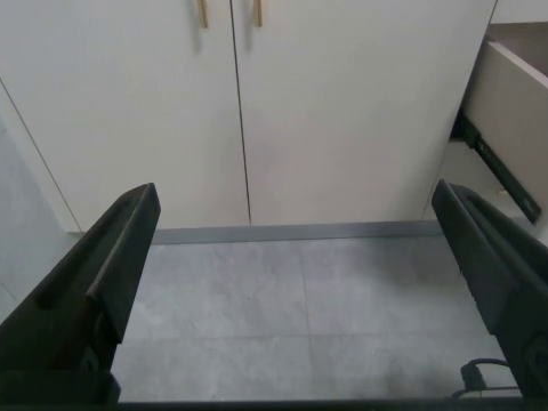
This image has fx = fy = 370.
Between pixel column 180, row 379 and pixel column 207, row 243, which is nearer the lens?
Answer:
Pretty sure it's pixel column 180, row 379.
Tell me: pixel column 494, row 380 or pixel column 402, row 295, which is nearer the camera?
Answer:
It's pixel column 494, row 380.
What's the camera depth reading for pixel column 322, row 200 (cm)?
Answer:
86.7 cm from the camera.
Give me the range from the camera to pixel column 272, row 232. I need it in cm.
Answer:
It's 106.6 cm away.
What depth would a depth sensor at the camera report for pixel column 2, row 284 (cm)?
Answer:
Around 71.6 cm.
